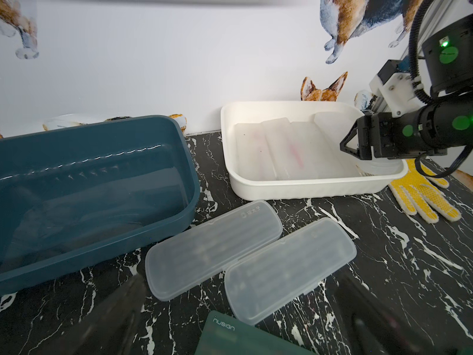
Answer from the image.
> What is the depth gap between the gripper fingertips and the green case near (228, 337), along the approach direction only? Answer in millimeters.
62 millimeters.
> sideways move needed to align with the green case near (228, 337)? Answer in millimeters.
17 millimeters to the left.
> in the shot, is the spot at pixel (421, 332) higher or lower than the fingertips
Lower.
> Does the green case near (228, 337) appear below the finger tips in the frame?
Yes.
